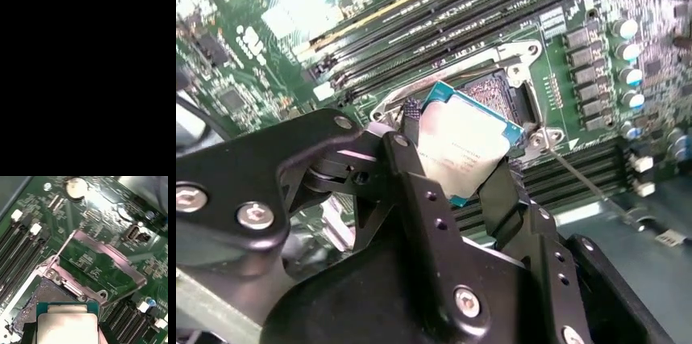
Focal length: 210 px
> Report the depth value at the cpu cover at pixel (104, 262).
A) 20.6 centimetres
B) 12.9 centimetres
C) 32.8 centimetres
A
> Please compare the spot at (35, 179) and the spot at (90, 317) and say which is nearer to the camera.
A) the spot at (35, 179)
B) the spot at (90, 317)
B
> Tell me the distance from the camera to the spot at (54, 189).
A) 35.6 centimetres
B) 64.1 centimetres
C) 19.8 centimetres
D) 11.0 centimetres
C
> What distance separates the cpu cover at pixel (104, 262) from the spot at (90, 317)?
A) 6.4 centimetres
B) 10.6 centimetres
A
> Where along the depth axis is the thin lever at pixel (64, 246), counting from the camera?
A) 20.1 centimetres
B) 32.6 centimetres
A
